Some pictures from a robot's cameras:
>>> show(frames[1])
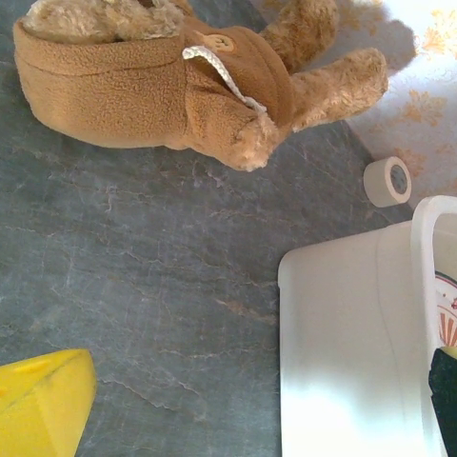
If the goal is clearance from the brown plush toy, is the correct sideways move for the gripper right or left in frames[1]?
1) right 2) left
1) right
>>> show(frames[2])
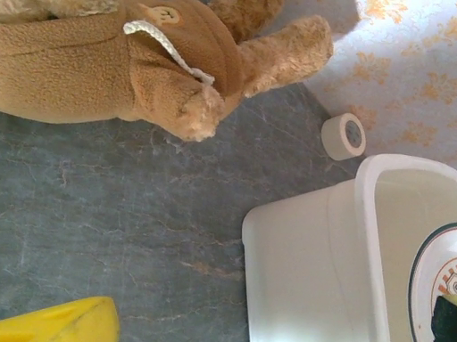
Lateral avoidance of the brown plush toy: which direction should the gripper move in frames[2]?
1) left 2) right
2) right
